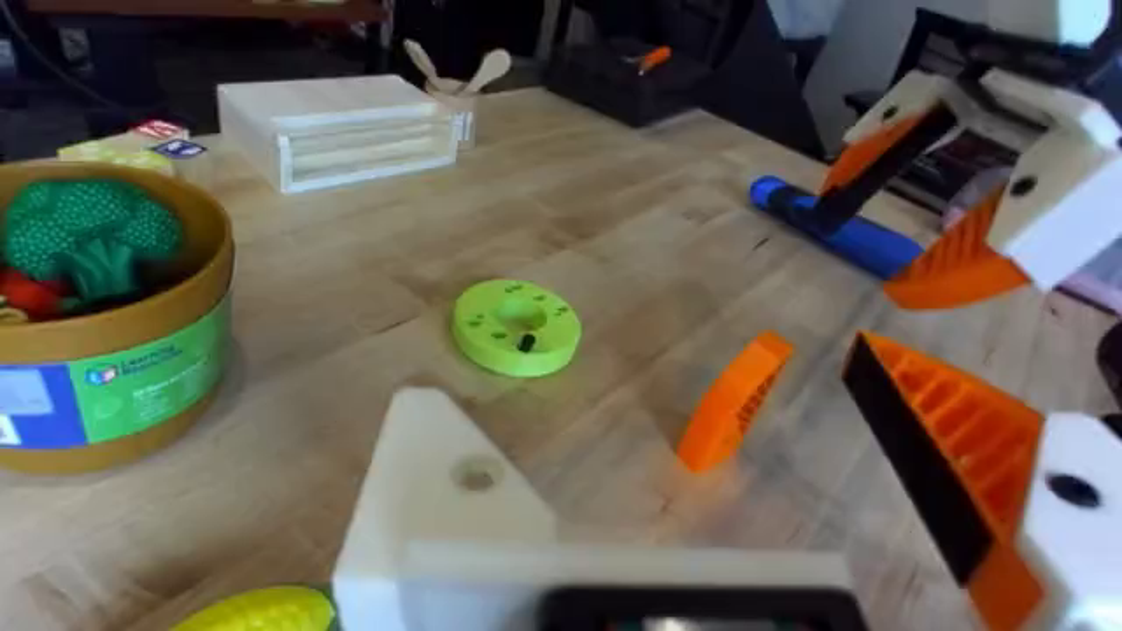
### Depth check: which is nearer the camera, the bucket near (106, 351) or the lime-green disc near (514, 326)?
The bucket

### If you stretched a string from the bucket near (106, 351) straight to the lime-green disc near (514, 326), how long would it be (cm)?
25.2 centimetres

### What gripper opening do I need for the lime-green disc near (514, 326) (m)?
0.091 metres

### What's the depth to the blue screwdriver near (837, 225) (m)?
0.405 metres

